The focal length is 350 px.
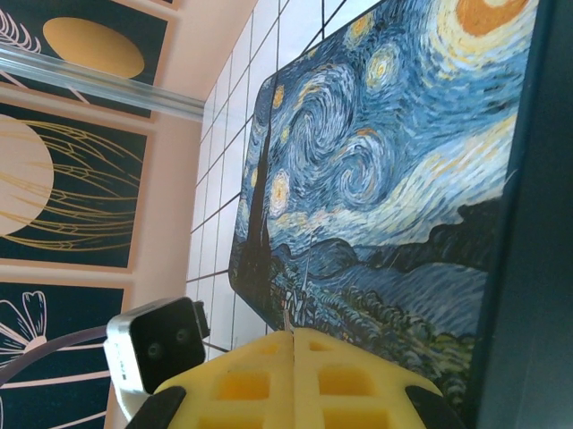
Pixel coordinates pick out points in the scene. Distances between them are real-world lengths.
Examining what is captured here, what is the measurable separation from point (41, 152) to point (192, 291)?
42.6cm

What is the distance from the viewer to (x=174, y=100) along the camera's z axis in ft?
2.744

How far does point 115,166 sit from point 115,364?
685mm

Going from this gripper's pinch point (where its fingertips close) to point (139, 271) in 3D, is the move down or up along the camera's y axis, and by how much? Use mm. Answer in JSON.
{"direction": "down", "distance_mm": 78}

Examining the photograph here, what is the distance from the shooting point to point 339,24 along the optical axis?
293 mm

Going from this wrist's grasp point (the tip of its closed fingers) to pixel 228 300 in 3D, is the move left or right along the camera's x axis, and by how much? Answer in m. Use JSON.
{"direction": "left", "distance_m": 0.075}

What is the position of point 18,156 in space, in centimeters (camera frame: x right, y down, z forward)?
(-53.1, -12.2, 69.3)

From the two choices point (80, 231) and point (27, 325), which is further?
point (80, 231)

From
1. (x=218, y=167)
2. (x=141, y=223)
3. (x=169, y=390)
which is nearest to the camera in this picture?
(x=169, y=390)

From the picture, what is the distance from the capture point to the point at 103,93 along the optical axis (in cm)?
77.7

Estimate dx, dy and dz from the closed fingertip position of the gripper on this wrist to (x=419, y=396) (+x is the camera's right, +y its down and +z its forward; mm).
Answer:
(21, -4, -34)

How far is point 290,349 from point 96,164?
2.636 feet

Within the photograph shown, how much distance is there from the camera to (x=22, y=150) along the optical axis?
0.699m

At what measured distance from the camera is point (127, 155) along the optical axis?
0.786m

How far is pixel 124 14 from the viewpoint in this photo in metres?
0.612

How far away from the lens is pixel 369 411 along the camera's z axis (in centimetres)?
5.7

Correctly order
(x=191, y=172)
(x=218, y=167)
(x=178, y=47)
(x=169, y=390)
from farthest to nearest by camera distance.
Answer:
(x=191, y=172)
(x=178, y=47)
(x=218, y=167)
(x=169, y=390)

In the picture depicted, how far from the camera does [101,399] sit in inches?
26.14

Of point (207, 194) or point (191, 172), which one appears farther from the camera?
point (191, 172)

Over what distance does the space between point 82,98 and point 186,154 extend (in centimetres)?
24.7

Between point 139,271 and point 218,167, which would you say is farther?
point 139,271

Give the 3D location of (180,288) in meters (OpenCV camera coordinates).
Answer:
(-0.226, 0.150, 0.755)

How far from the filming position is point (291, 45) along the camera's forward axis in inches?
15.00

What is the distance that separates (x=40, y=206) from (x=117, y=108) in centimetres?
26.9

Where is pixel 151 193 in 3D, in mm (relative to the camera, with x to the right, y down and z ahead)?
(-300, -55, 787)

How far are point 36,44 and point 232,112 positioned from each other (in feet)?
1.492

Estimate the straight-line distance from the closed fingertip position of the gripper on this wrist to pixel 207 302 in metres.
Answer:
0.478
